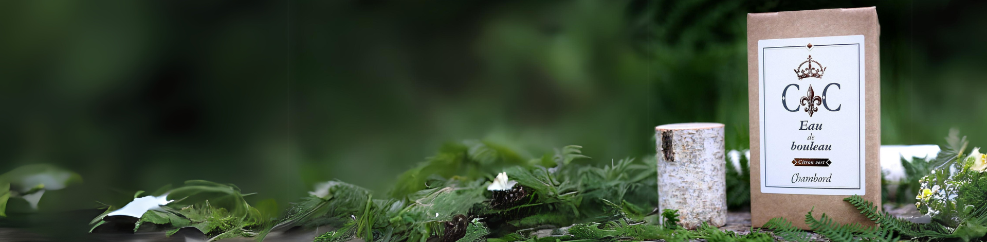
Question: is the camera less than 40 inches away from the kraft paper package at (814, 114)
Answer: Yes.

Question: is the camera less than 60 inches away from point (341, 150)
Answer: Yes.

Question: is the camera less than 20 inches away from the birch log at (692, 172)
Answer: No.

Question: is the camera less than 22 inches away from point (503, 56)
Answer: No.

Question: is the camera less than 10 inches away from the cut log end at (688, 126)
Answer: No.

Question: is the camera less than 20 inches away from point (273, 201)
Answer: No.

Question: Does point (102, 31) fall at a range of less than 10 inches from the camera?
Answer: No.

